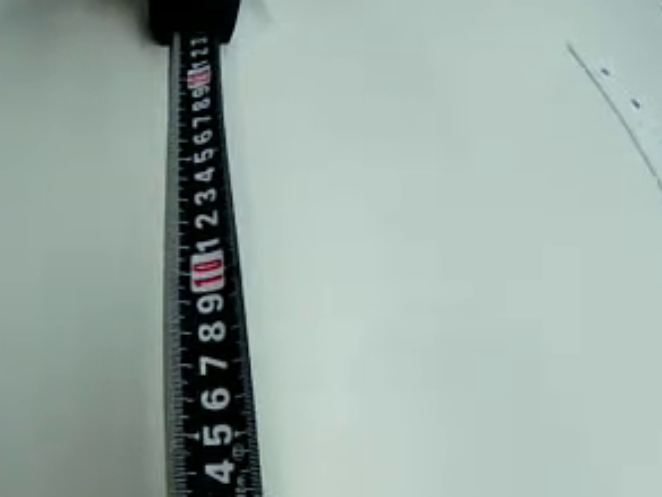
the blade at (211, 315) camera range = 13.5 cm.
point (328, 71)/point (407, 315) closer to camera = Point (407, 315).
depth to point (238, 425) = 11.6 cm.
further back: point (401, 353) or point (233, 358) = Point (401, 353).
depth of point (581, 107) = 28.1 cm.
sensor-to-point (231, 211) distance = 15.6 cm.
